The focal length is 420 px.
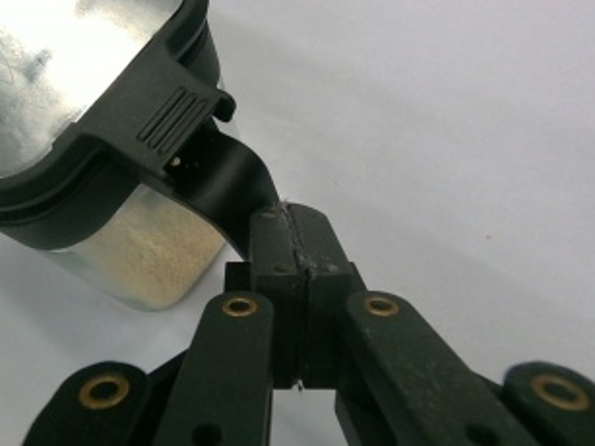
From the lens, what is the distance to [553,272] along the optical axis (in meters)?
0.149

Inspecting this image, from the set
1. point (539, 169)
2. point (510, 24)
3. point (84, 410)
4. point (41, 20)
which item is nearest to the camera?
point (84, 410)

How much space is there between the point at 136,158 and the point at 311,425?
0.327ft

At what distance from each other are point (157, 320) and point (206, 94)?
0.321 ft

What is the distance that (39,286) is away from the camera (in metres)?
0.165

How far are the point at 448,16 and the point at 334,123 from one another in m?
0.081

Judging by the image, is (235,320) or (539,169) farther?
(539,169)

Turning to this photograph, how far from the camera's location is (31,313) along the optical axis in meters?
0.160

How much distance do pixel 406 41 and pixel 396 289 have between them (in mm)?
121

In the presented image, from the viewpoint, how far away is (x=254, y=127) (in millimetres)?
190

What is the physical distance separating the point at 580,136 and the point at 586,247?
1.82 inches

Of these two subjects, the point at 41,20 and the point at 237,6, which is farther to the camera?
the point at 237,6

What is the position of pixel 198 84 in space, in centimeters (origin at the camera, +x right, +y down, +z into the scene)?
(-2.1, -3.0, 8.9)

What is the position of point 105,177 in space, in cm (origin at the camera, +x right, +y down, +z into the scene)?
(-4.4, -1.1, 9.3)

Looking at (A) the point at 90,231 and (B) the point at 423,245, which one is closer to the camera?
(A) the point at 90,231

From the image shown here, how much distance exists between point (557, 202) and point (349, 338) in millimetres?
125

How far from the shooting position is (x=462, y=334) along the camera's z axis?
0.143 metres

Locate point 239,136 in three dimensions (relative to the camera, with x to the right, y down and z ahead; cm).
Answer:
(-2.6, -3.9, 18.7)

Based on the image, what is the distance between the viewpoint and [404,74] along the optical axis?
0.637ft

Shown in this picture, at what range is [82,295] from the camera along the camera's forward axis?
0.529 feet

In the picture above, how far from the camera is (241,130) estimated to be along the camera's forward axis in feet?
0.624

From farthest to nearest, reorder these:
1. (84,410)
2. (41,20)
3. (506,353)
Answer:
(506,353) → (41,20) → (84,410)

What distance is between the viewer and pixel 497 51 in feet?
0.637
